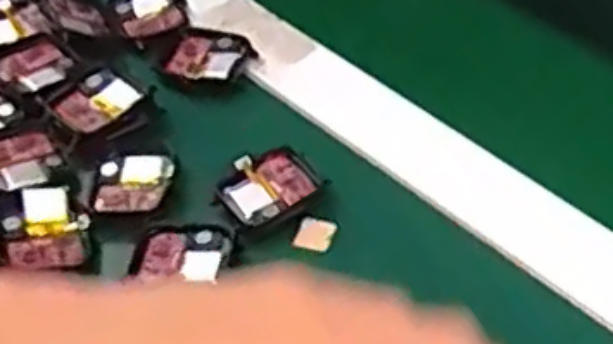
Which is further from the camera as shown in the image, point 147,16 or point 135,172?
point 147,16

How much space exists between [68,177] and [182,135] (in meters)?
0.055

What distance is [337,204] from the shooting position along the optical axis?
0.459 metres

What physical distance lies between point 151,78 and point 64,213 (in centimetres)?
9.1

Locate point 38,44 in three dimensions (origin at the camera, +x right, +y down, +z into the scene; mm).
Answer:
(-136, -65, 542)

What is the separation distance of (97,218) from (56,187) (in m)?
0.024

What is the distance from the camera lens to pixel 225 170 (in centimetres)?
47.1

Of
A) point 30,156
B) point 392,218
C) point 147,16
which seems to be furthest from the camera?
point 147,16

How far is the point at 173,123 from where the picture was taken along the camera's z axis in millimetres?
506

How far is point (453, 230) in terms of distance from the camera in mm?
446

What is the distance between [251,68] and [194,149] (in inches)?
2.45

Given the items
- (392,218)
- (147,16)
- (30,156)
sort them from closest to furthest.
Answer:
(392,218) < (30,156) < (147,16)

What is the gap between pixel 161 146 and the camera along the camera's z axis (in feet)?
1.615

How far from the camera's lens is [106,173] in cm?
48.5

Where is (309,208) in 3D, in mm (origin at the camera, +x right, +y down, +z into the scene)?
(2, 16, 455)

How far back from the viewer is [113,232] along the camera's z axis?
0.463 meters

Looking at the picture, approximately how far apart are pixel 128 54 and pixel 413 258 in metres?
0.193

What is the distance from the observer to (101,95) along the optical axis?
1.680ft

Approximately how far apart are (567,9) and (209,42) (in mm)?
1457

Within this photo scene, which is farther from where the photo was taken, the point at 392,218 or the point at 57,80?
the point at 57,80

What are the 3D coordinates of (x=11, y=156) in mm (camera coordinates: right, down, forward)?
(-138, -7, 500)

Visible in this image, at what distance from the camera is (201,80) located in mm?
525

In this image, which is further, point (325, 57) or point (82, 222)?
point (325, 57)
